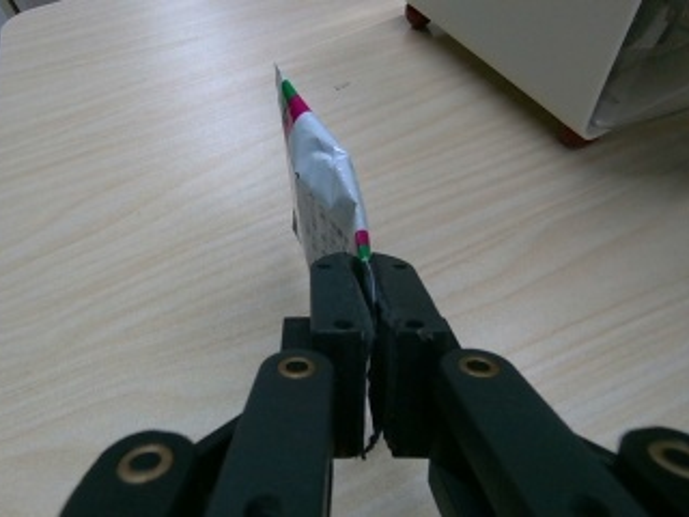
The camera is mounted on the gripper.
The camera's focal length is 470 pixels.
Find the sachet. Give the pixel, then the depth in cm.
[321, 192], 11.7 cm
